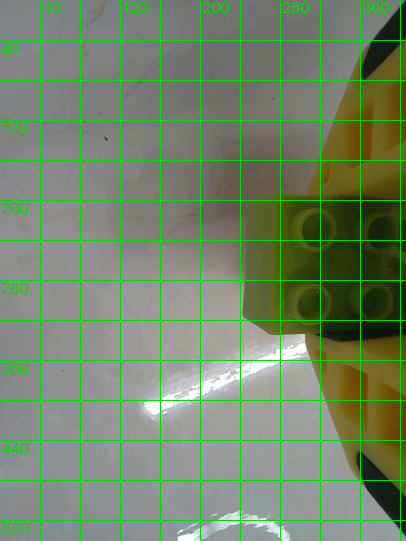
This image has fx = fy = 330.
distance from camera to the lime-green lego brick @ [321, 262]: 76 millimetres.
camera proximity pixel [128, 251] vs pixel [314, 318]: Pixel [314, 318].
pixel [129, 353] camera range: 130 millimetres.
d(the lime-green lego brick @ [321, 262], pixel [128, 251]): 73 millimetres.
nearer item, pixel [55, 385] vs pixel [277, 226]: Pixel [277, 226].
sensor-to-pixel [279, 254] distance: 74 millimetres.
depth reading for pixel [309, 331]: 77 millimetres.
